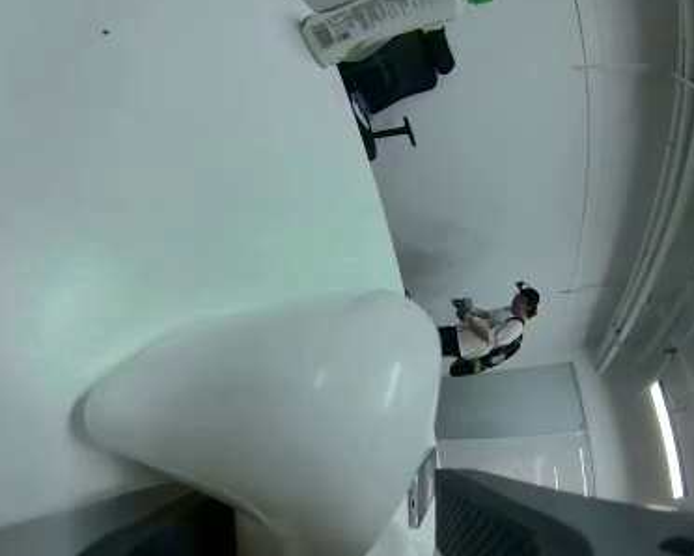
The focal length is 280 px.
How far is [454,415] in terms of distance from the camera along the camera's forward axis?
3.839 metres

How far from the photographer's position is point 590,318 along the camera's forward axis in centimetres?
327.9

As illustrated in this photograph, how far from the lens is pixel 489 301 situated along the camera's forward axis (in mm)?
3396

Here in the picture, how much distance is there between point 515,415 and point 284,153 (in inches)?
180.77

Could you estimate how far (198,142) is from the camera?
0.126 meters

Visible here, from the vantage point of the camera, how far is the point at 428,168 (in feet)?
7.925

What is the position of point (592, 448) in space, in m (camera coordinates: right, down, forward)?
(3.393, 2.101, 2.623)

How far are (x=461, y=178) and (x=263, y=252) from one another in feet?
8.677

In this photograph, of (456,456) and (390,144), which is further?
(456,456)

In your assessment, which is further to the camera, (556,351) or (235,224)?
(556,351)

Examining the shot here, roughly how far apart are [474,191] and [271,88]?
2660 millimetres

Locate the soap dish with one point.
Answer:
[288, 413]

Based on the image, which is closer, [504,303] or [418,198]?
[418,198]

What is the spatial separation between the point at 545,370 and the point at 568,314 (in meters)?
1.026

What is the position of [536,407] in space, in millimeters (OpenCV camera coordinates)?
(2831, 1777, 3382)

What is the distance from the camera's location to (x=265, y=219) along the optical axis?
0.536 ft

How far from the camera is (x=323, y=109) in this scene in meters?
0.279

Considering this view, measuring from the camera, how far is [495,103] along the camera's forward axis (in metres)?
1.932
